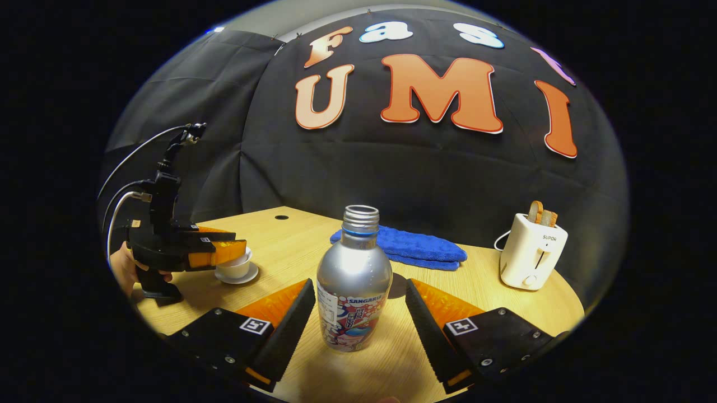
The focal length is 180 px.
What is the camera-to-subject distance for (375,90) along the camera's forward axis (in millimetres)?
462

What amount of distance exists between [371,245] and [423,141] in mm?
437

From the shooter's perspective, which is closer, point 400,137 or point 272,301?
point 272,301

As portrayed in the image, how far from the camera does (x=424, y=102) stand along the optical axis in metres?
0.406

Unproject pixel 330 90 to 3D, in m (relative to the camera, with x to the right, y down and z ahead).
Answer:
(-0.112, -0.485, 0.535)

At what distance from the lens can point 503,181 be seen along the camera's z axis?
381 millimetres

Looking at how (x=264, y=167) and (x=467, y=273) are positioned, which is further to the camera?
(x=264, y=167)

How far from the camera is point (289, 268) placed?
331 millimetres

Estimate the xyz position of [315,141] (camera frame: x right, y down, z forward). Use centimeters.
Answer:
(-16.5, -27.0, 61.5)

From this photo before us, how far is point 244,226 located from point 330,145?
434 mm

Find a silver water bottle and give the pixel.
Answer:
[353, 280]

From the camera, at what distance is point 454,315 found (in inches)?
3.21

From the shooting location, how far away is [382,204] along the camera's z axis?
576mm

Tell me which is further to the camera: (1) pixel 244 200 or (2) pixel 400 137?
(1) pixel 244 200

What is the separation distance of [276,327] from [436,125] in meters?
0.547

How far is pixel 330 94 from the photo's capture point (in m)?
0.539

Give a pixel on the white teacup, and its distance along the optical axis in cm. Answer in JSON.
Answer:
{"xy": [235, 268], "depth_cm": 24.2}

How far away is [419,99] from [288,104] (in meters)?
0.559

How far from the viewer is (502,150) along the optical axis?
0.351m
